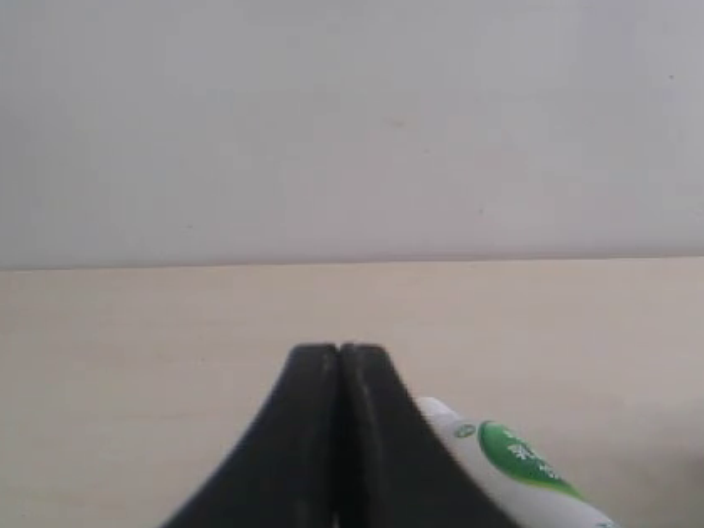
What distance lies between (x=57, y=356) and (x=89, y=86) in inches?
8.35

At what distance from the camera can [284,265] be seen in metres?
0.71

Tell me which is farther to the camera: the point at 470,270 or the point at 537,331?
the point at 470,270

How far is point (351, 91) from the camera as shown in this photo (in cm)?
66.2

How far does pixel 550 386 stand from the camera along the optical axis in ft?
1.82

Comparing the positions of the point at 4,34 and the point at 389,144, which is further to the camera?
the point at 389,144

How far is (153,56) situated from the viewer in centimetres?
63.0

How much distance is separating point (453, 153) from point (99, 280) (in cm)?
31.3

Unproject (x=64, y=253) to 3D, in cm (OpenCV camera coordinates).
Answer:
(-24.5, -0.9, 70.4)

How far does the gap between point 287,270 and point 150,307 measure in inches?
4.84

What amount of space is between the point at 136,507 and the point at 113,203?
31.4 cm

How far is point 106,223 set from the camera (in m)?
0.69

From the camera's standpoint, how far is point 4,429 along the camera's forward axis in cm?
49.7

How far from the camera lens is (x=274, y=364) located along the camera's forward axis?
56.9 cm

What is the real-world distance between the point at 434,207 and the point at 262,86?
0.608 feet

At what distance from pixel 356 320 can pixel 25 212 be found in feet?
0.96

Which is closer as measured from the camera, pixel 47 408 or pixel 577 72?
pixel 47 408

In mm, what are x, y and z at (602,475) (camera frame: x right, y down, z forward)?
(138, 116, 476)

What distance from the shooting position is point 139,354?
1.890 ft

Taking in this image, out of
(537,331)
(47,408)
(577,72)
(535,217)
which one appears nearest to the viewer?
(47,408)

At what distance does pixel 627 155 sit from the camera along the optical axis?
28.30 inches

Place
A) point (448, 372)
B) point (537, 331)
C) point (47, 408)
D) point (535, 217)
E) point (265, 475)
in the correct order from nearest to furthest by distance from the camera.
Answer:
point (265, 475)
point (47, 408)
point (448, 372)
point (537, 331)
point (535, 217)

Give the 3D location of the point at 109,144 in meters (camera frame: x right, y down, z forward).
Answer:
(-0.197, -0.097, 0.662)
